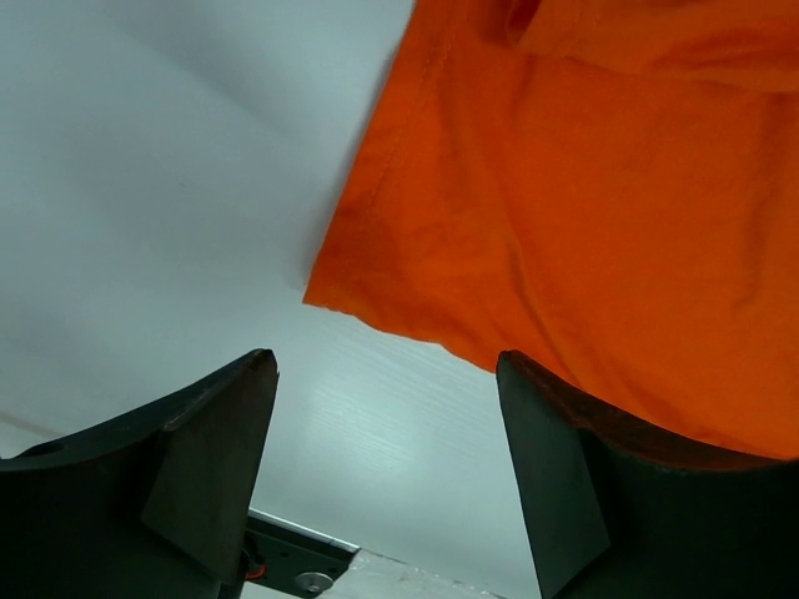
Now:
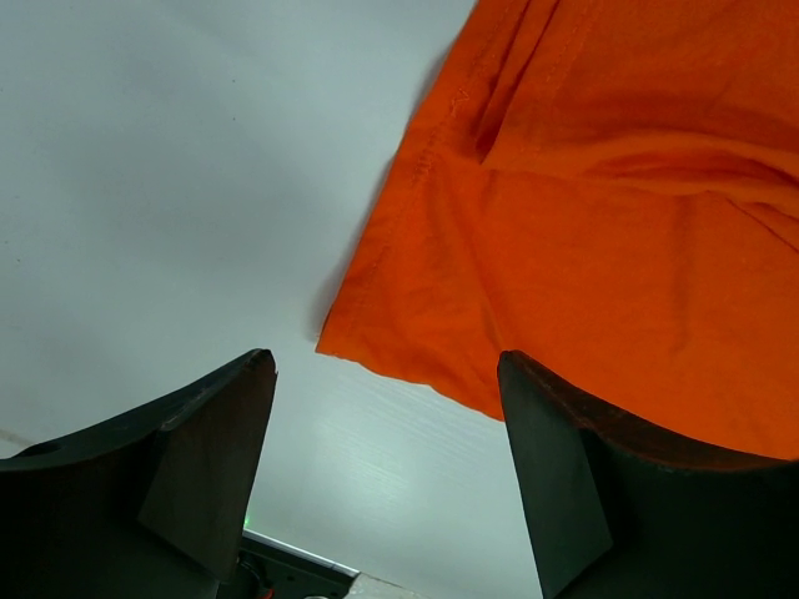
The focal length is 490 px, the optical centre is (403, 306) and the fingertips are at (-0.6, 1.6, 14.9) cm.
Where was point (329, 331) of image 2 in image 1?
[318, 276]
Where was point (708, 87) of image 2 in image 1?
out of view
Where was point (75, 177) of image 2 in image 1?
out of view
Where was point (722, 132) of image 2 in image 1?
out of view
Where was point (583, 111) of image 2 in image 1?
out of view
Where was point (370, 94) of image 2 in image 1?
out of view
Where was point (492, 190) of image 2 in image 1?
[527, 88]
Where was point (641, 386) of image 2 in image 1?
[694, 347]
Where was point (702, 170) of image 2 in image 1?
out of view
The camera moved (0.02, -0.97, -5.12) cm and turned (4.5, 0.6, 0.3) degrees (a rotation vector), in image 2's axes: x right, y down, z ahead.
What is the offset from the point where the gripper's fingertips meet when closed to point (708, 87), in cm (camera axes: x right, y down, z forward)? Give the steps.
In image 1: out of view, so can't triangulate
Depth by eye ≈ 21.0 cm
Right of the camera ≈ 13.3 cm
Down from the camera ≈ -9.5 cm
Offset = (right, down, depth) - fingertips = (13.3, -9.5, 21.0) - (-0.6, 1.6, 14.9) = (13.9, -11.1, 6.1) cm
Would the fingertips close on that exact spot? no
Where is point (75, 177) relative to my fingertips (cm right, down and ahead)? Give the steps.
In image 1: out of view, so can't triangulate
Depth by eye ≈ 23.9 cm
Right of the camera ≈ -16.2 cm
Down from the camera ≈ -6.4 cm
Offset = (right, down, depth) - fingertips = (-16.2, -6.4, 23.9) - (-0.6, 1.6, 14.9) = (-15.6, -8.0, 9.0) cm
Would the fingertips close on that exact spot? no
